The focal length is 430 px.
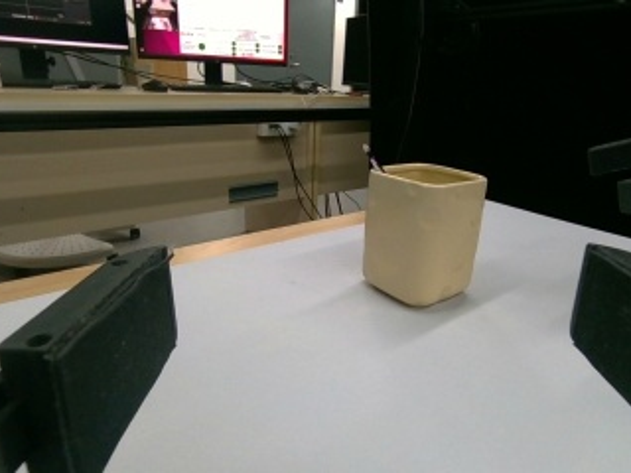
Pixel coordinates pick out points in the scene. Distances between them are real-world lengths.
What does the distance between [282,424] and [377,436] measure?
53 mm

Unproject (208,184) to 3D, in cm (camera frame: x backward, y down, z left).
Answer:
(-154.3, -18.7, 38.4)

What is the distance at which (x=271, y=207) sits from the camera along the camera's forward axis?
188.1 cm

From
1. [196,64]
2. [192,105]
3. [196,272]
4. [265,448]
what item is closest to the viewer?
[265,448]

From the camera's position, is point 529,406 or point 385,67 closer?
point 529,406

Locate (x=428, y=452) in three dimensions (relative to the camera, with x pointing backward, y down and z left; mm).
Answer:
(-225, 115, -60)

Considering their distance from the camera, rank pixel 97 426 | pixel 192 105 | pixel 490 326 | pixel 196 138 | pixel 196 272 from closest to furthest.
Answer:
pixel 97 426 < pixel 490 326 < pixel 196 272 < pixel 192 105 < pixel 196 138

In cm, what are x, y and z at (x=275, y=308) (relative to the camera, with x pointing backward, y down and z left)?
(-36.5, 6.1, 3.4)

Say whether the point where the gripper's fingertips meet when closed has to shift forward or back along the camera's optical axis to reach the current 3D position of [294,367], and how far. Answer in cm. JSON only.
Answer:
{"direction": "forward", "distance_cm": 17.7}

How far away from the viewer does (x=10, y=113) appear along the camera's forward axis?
0.91 m

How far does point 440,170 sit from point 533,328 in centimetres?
16.0

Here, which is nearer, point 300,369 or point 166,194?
point 300,369

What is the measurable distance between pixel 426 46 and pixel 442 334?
115.7 cm

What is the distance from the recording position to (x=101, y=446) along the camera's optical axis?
0.06 meters

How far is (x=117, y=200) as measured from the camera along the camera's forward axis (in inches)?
54.57

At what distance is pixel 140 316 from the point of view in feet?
0.25

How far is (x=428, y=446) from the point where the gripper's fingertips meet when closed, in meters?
0.16

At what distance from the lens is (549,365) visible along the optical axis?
0.30m

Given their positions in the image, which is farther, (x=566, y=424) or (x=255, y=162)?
(x=255, y=162)

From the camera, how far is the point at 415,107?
1334 millimetres

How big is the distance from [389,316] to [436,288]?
1.84 inches

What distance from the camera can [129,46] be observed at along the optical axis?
1588mm

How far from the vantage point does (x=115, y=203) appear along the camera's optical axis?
1386mm

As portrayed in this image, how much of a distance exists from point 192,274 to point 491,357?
27.8 centimetres

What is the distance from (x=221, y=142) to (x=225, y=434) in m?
1.38

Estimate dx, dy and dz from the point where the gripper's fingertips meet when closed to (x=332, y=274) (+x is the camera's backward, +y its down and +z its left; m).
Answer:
(-0.317, 0.031, -0.005)

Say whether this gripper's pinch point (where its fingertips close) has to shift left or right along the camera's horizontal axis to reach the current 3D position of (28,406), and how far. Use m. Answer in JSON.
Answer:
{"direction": "left", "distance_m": 0.049}
